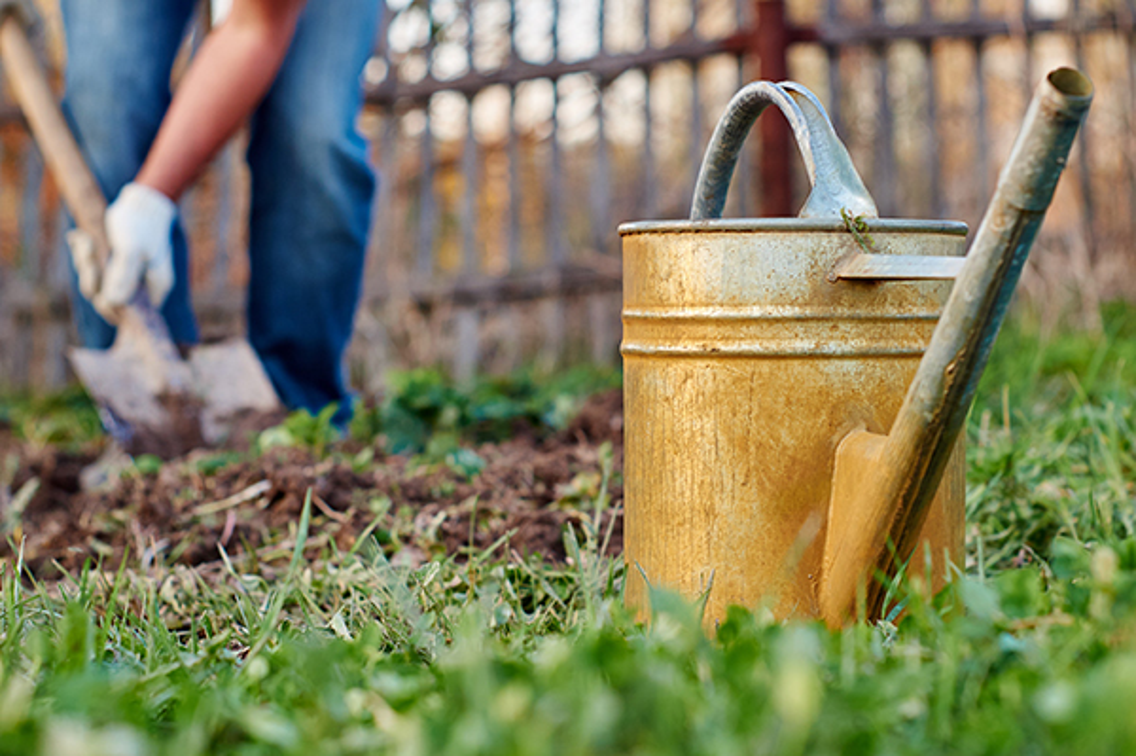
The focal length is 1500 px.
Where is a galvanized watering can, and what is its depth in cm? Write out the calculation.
Pixel: (813, 372)
Edge pixels: (695, 595), (1059, 69)
Size in the image = √((1059 − 695)² + (595 − 69)²) = 640 px
True size ≈ 40.3 cm
Depth = focal length × true size ÷ size in the image = 1500 × 40.3 ÷ 640 = 94.5 cm
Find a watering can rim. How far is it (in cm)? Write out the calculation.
Pixel: (794, 226)
Edge pixels: (620, 226), (964, 226)
Size in the image = 964 − 620 = 344 px
True size ≈ 21.6 cm
Depth = focal length × true size ÷ size in the image = 1500 × 21.6 ÷ 344 = 94.2 cm
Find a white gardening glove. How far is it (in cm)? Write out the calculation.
Pixel: (137, 249)
Edge pixels: (112, 315), (150, 188)
Size in the image = √((150 − 112)² + (315 − 188)²) = 133 px
True size ≈ 15.9 cm
Depth = focal length × true size ÷ size in the image = 1500 × 15.9 ÷ 133 = 179.3 cm
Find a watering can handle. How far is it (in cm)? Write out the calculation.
Pixel: (809, 141)
Edge pixels: (710, 137), (862, 180)
Size in the image = √((862 − 710)² + (180 − 137)²) = 158 px
True size ≈ 10.2 cm
Depth = focal length × true size ÷ size in the image = 1500 × 10.2 ÷ 158 = 96.8 cm
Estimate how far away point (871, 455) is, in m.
0.906
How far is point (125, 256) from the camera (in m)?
1.791
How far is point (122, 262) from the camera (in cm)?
179.9
